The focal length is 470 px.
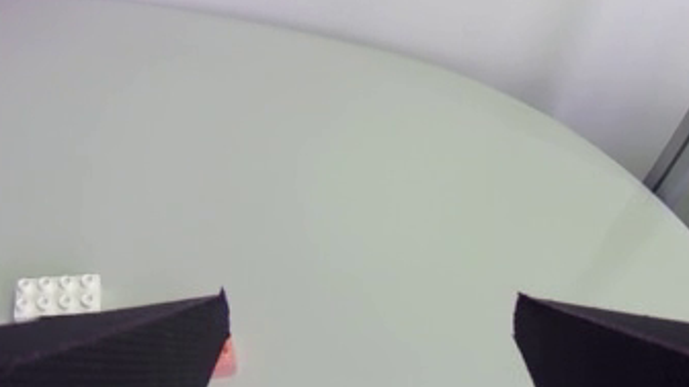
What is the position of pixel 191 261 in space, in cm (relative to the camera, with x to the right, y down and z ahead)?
(-11.4, 5.0, 33.4)

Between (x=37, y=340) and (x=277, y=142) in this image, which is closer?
(x=37, y=340)

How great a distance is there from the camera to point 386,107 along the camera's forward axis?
1.894ft

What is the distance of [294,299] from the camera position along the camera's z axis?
0.330 metres

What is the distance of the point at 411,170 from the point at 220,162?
0.194 metres

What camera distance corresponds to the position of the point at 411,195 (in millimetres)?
451

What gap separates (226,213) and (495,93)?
1.619ft

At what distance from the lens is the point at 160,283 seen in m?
0.312

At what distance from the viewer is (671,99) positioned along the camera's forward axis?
28.81 inches

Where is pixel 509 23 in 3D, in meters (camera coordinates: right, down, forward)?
(0.263, -0.276, 0.686)

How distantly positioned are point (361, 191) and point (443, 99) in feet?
0.862

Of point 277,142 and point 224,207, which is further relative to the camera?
point 277,142

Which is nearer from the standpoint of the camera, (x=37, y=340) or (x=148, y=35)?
(x=37, y=340)

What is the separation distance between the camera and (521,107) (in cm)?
68.4

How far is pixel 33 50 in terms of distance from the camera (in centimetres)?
51.2

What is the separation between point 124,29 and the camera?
600 mm

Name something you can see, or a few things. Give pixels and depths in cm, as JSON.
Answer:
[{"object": "white brick", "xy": [58, 293], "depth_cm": 26.7}]

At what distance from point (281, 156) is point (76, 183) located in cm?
19.8
